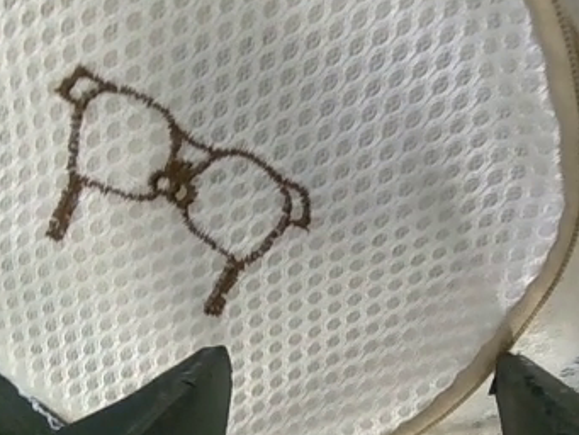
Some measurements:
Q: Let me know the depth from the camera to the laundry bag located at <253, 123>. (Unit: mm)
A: about 140 mm
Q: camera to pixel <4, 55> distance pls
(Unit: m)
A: about 0.144 m
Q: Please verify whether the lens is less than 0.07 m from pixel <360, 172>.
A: no
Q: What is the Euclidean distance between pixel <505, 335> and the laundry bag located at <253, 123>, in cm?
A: about 7.0 cm
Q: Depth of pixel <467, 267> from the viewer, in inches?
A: about 5.4 in
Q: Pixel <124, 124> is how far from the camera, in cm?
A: about 14.3 cm
